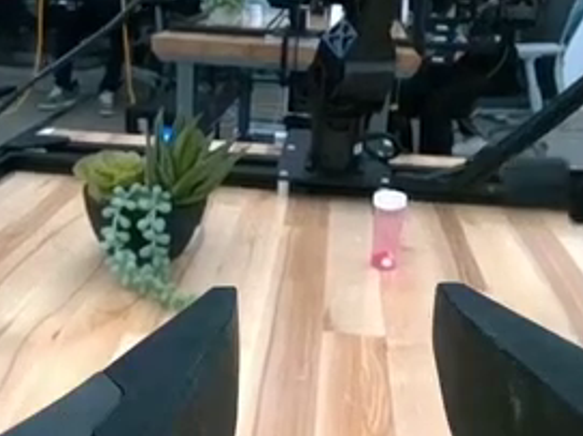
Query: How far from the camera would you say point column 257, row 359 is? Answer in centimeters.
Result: 45.0 cm
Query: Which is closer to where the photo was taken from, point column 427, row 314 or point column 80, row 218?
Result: point column 427, row 314
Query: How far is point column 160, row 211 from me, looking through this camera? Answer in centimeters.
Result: 53.8 cm
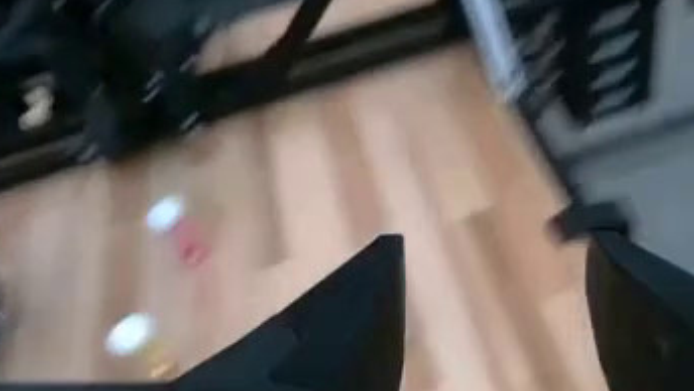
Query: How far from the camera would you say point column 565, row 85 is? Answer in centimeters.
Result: 72.8 cm
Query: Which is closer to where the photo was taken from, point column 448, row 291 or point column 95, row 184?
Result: point column 448, row 291
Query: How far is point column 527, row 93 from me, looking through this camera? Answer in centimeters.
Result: 62.9 cm
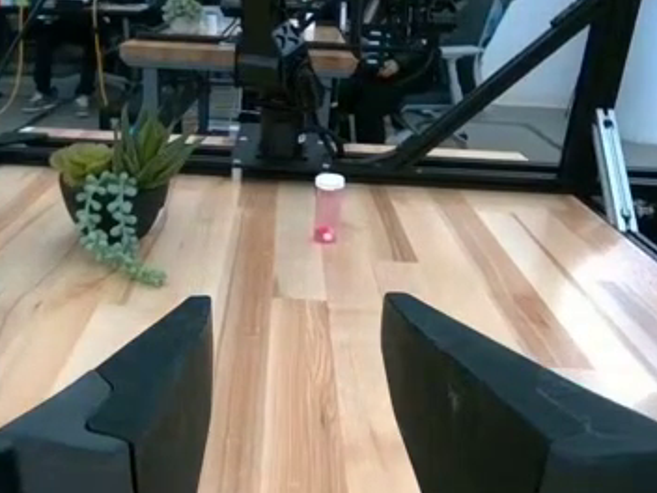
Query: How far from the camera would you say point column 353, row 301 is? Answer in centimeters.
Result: 49.2 cm
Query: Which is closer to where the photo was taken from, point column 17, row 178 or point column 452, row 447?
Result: point column 452, row 447
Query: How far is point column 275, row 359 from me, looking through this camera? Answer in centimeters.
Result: 40.7 cm
